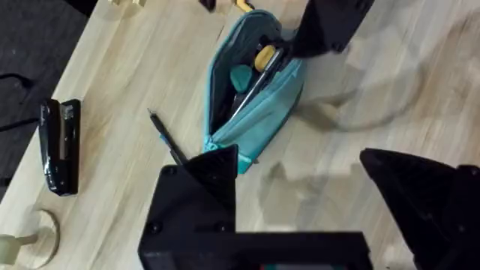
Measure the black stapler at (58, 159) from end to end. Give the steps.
Physical size ≈ 16.6 cm
Edge pixels: (57, 194), (60, 103)
Apparent size = √((60 − 57)² + (194 − 103)²) = 91 px
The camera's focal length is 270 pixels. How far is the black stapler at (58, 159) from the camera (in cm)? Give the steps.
Distance from the camera = focal length × physical size ÷ apparent size = 270 × 16.6 ÷ 91 = 49.3 cm
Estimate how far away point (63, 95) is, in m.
0.56
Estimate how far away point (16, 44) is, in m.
1.98
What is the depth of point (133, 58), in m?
0.53
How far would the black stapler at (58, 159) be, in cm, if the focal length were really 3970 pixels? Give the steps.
Distance from the camera = focal length × physical size ÷ apparent size = 3970 × 16.6 ÷ 91 = 724.2 cm
